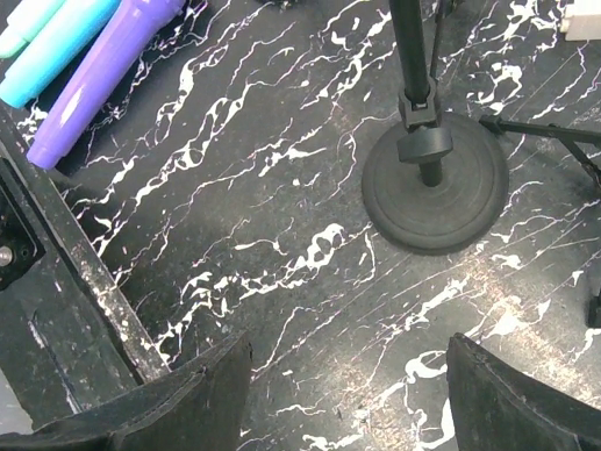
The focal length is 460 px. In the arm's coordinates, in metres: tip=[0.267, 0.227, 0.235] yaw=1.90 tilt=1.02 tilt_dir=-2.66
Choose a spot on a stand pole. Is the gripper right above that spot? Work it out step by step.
Stand pole: at (401, 23)
Where the gripper would land: (415, 344)
Offset right in the image ~ 0.018 m, after correcting for the viewing angle (in raw pixels, the point is left of the landing spot)
Offset up in the image ~ 0.126 m
Image right, in the arm's axes = (cos(yaw), sin(yaw)) = (cos(1.90), sin(1.90)) = (-0.323, 0.946)
Image up, in the arm's axes = (-sin(yaw), cos(yaw)) = (-0.946, -0.323)
Move = offset right * image right + offset up * image up = 0.018 * (-0.323, 0.946) + 0.126 * (-0.946, -0.323) = (-0.125, -0.024) m
New position = tip + move = (0.267, 0.227) + (-0.125, -0.024) = (0.142, 0.203) m
Length of the move = sqrt((-0.125)**2 + (-0.024)**2) = 0.127 m
Lined up (within 0.02 m)? 0.127 >= 0.02, so no
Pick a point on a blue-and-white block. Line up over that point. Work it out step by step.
Blue-and-white block: at (589, 20)
Where the gripper would land: (415, 344)
Offset right in the image ~ 0.135 m
Offset up in the image ~ 0.235 m
Image right, in the arm's axes = (cos(yaw), sin(yaw)) = (cos(1.90), sin(1.90)) = (-0.323, 0.946)
Image up, in the arm's axes = (-sin(yaw), cos(yaw)) = (-0.946, -0.323)
Move = offset right * image right + offset up * image up = 0.135 * (-0.323, 0.946) + 0.235 * (-0.946, -0.323) = (-0.266, 0.052) m
New position = tip + move = (0.267, 0.227) + (-0.266, 0.052) = (0.001, 0.279) m
Length of the move = sqrt((-0.266)**2 + 0.052**2) = 0.271 m
Lined up already (within 0.02 m)? 0.271 >= 0.02, so no
